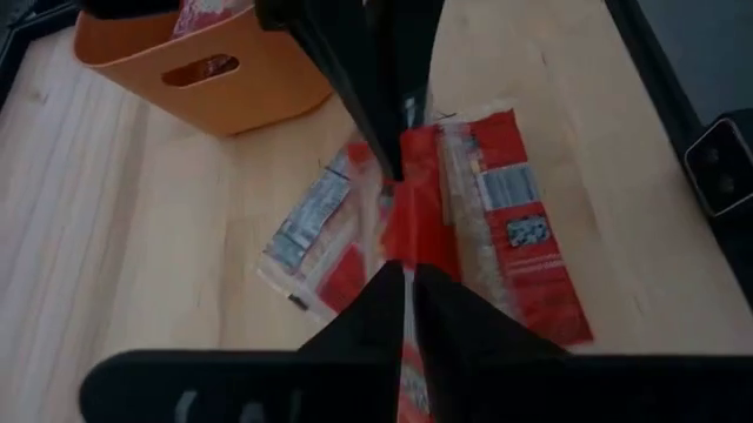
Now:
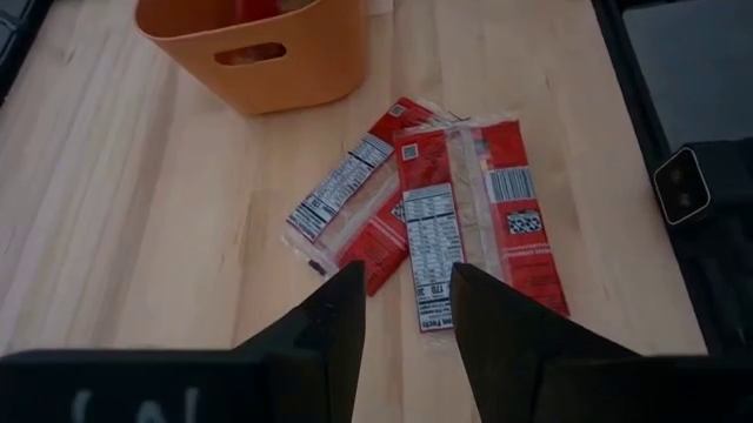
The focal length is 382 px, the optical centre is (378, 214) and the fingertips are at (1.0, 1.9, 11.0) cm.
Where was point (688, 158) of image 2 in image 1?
[727, 132]
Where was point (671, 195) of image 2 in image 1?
[709, 180]
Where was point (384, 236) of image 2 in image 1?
[368, 261]
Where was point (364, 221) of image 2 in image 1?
[345, 245]
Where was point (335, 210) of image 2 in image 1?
[314, 235]
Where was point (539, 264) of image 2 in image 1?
[550, 281]
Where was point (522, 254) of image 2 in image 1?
[529, 269]
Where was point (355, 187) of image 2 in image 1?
[334, 206]
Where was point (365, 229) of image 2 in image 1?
[347, 254]
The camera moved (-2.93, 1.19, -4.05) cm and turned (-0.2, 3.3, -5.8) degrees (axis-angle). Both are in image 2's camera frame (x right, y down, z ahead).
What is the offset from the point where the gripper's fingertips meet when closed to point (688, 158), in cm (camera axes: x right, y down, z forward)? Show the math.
In image 1: (727, 132)
Lens distortion: small, but the point shifts too little to triangulate reliably
Estimated depth ≈ 24.6 cm
Right of the camera ≈ 20.2 cm
Down from the camera ≈ -3.7 cm
Offset = (right, down, depth) − fingertips = (20.2, -3.7, 24.6) − (1.0, 1.9, 11.0) = (19.2, -5.6, 13.6) cm
Between the fingers? no
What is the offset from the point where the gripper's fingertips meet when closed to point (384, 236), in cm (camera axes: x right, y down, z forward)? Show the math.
In image 1: (368, 261)
Lens distortion: small
Without the rotation = (368, 261) rotated by (0.2, -3.3, 5.8) degrees = (341, 257)
Shift in x = 341 − 384 = -43 px
Pixels from centre = 341 − 378 = -37 px
Depth = (focal length × move right − pixels from centre × move ahead) / shift = (382 × (-2.93) − (-37) × (-4.05)) / (-43) = (-1119.26 − 149.85) / (-43) = -1269.11 / (-43) = 29.5 cm
Right of the camera = (x − centre x) × depth / focal length = (384 − 378) × 29.5 / 382 = 0.5 cm
Down from the camera = (y − centre y) × depth / focal length = (236 − 214) × 29.5 / 382 = 1.7 cm
Offset = (right, down, depth) − fingertips = (0.5, 1.7, 29.5) − (1.0, 1.9, 11.0) = (-0.5, -0.2, 18.5) cm
Between the fingers? no
